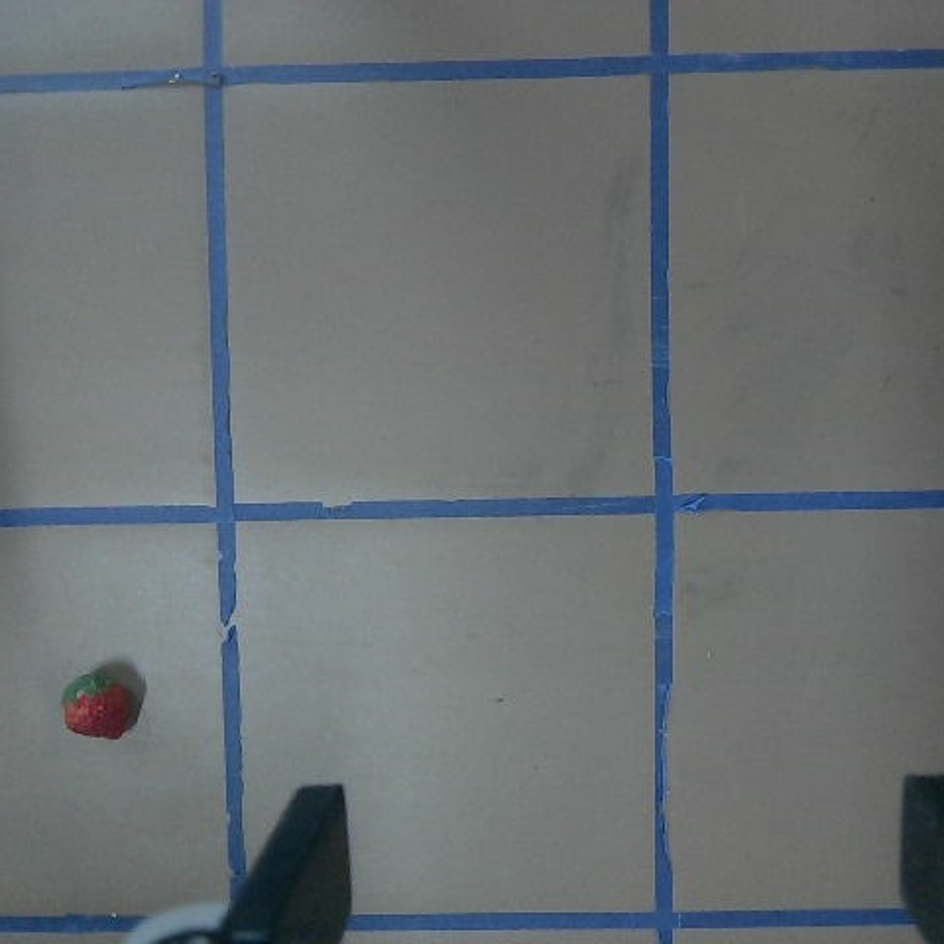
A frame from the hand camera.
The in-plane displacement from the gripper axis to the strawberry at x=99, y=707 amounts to 25.5 cm to the left and 9.9 cm down.
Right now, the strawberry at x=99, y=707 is 41.7 cm from the gripper tips.
